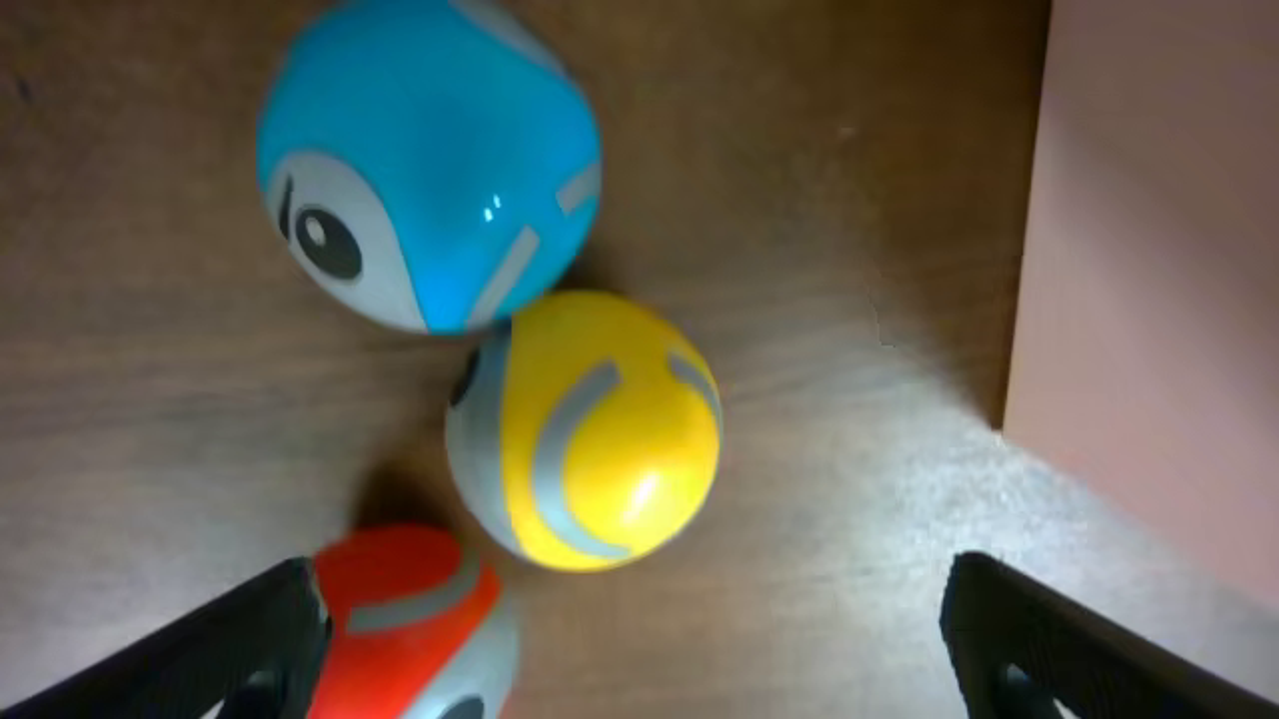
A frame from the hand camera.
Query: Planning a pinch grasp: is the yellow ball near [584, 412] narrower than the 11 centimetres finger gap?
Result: yep
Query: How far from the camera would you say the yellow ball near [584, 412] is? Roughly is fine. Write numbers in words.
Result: twelve centimetres
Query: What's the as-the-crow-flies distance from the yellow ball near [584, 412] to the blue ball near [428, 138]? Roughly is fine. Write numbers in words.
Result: five centimetres
